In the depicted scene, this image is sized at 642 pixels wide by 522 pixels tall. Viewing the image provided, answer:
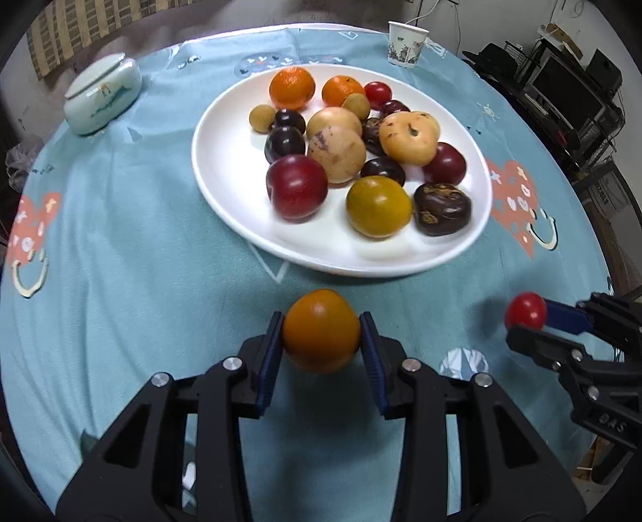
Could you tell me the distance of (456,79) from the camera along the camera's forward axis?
328mm

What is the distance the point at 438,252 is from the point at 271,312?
11.0 centimetres

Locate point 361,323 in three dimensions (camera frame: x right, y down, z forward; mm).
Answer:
(19, 33, 112)

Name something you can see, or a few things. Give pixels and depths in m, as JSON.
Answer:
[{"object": "white plate", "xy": [225, 193], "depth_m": 0.149}]

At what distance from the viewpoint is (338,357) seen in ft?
0.343

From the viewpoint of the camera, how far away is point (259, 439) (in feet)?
0.362

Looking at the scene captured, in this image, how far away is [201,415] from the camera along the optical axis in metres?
0.052

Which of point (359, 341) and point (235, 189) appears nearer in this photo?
point (359, 341)

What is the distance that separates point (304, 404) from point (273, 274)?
82 millimetres

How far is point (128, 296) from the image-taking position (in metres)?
0.133

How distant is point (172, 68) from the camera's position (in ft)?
0.873

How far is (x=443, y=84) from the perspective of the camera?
12.14 inches

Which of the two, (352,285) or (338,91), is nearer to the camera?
(352,285)

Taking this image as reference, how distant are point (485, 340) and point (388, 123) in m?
0.177

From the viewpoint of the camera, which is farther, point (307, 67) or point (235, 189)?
point (307, 67)

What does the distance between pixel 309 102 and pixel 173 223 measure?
179 millimetres

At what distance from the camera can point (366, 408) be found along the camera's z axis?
0.126 metres

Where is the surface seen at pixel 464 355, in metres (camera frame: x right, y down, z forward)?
(0.104, 0.073, 0.145)
